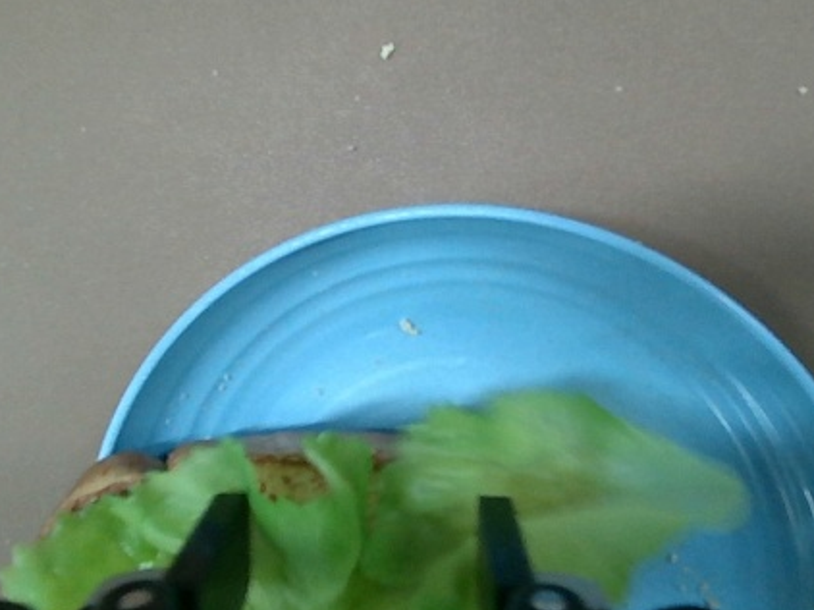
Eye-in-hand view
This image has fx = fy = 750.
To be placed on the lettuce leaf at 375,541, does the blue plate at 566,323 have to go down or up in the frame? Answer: down
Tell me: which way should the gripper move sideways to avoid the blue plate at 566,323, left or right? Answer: left
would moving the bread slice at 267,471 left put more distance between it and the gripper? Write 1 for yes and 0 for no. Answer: 1
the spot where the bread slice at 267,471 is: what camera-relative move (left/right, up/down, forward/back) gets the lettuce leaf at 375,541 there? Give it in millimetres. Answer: 22 millimeters to the left, 15 millimeters up, 1 millimeter back
